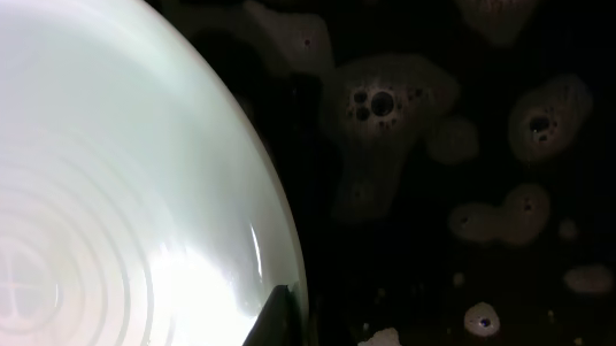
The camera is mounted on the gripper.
I want to know how far the plate at pixel [82, 206] is from the spot at pixel [216, 340].
About 2.3 inches

the spot at pixel [428, 72] or the spot at pixel [12, 332] nearer to camera
The spot at pixel [428, 72]

The spot at pixel [7, 275] and the spot at pixel [566, 91]: which of them is farther from the lens?
The spot at pixel [7, 275]

distance camera the plate at pixel [82, 206]
About 4.3 inches

